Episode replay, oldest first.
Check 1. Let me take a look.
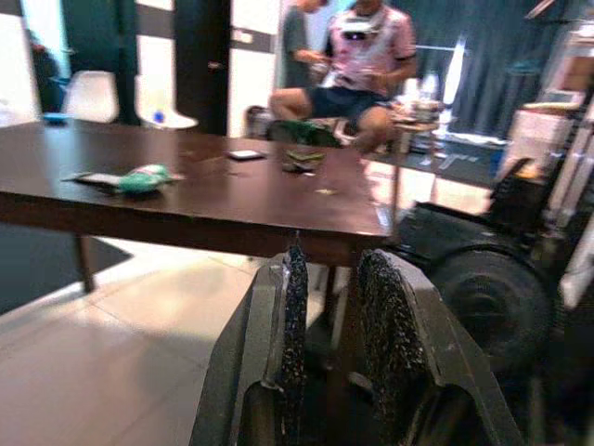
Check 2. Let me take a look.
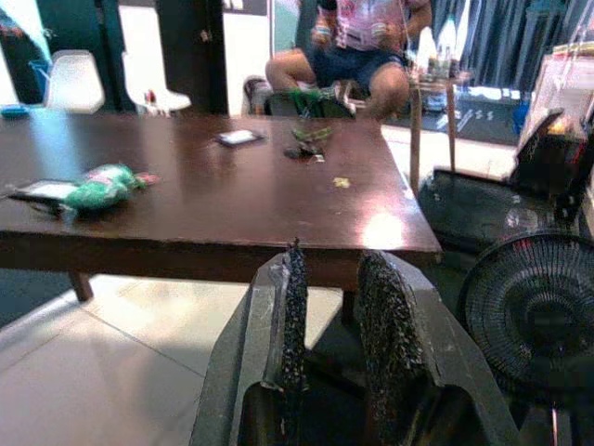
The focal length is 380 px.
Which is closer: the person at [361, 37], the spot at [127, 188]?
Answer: spot at [127, 188]
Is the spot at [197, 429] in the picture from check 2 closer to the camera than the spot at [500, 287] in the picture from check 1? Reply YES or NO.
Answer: YES
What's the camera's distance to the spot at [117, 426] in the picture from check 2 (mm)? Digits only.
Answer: 884
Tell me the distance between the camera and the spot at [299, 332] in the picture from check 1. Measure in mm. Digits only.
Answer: 79
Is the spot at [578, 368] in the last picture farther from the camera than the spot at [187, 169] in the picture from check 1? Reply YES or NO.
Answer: NO
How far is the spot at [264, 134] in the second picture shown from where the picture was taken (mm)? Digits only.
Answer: 865
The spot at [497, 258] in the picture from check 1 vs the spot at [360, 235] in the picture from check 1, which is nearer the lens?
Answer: spot at [360, 235] in the picture from check 1
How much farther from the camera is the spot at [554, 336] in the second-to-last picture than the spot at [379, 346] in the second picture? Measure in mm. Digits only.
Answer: 685
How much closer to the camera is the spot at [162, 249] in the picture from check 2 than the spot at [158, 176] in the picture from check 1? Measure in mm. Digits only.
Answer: 275
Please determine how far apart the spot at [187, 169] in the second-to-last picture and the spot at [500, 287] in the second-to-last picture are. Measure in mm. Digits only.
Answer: 734
